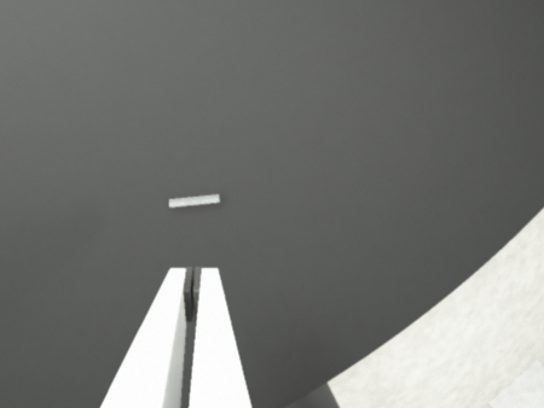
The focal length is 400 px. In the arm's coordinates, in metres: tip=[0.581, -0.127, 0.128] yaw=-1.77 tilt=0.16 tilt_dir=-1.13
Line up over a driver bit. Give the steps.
Driver bit: at (194, 200)
Spot straight below the gripper: (181, 183)
Gap right in the image: about 0.008 m
Gap up in the image: about -0.010 m
Image right, in the arm's axes = (cos(yaw), sin(yaw)) = (cos(-1.77), sin(-1.77)) = (-0.198, -0.980)
Image up, in the arm's axes = (-sin(yaw), cos(yaw)) = (0.980, -0.198)
Move = gap right * image right + gap up * image up = 0.008 * (-0.198, -0.980) + (-0.010) * (0.980, -0.198) = (-0.011, -0.006) m
New position = tip + move = (0.581, -0.127) + (-0.011, -0.006) = (0.570, -0.133) m
Length of the move = sqrt((-0.011)^2 + (-0.006)^2) = 0.013 m
Lined up to begin with (within 0.02 m)? 0.013 < 0.02, so yes
